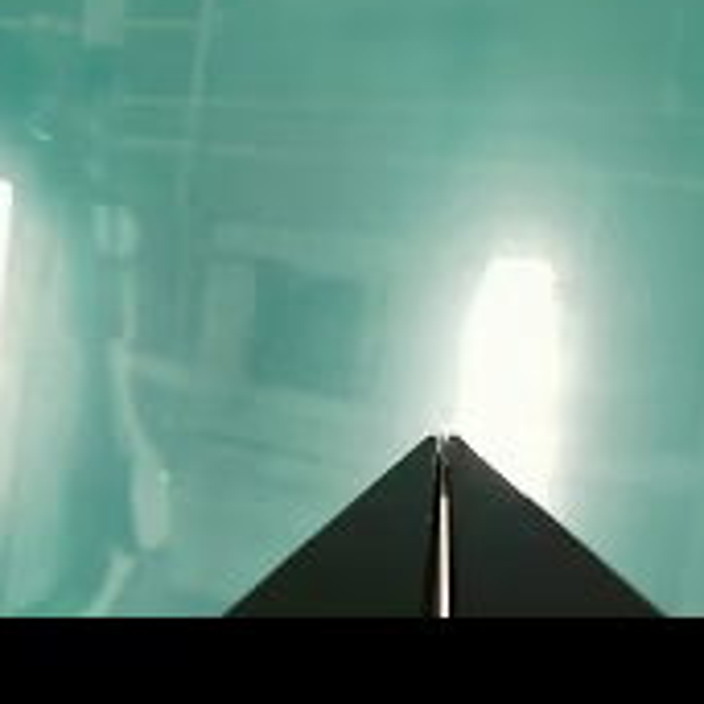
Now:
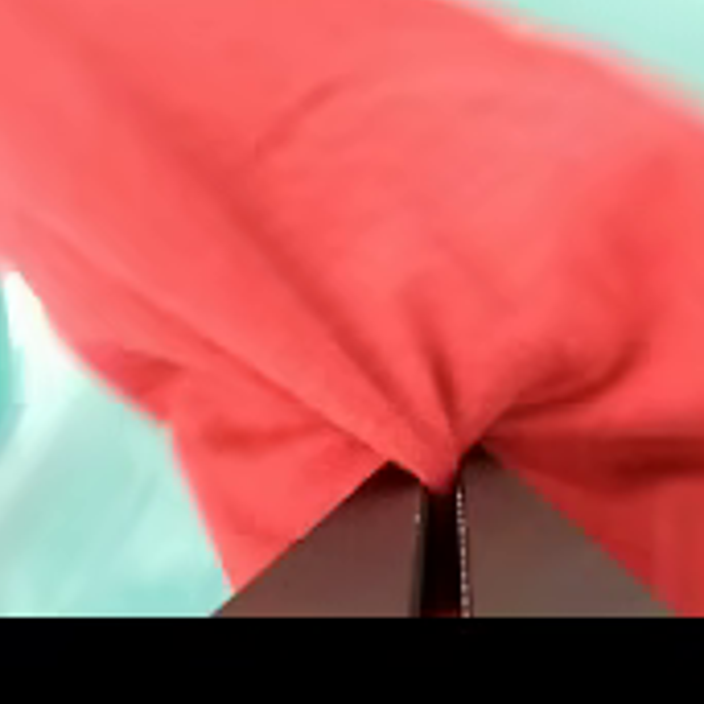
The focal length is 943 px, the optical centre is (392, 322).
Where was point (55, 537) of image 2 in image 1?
out of view
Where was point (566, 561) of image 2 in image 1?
on the gripper
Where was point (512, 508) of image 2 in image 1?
on the gripper
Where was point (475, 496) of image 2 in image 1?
on the gripper
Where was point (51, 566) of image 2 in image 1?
out of view
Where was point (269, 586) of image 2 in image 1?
on the gripper
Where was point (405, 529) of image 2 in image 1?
on the gripper
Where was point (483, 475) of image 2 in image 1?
on the gripper
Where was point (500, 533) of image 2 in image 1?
on the gripper
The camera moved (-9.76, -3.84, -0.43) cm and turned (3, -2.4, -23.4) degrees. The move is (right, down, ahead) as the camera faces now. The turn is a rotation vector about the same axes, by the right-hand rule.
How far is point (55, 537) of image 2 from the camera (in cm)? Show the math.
Match in image 1: out of view, so can't triangulate
Estimated depth ≈ 61.3 cm
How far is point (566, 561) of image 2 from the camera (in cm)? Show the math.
Match in image 1: it moves with the camera, so can't triangulate
Estimated depth ≈ 11.7 cm
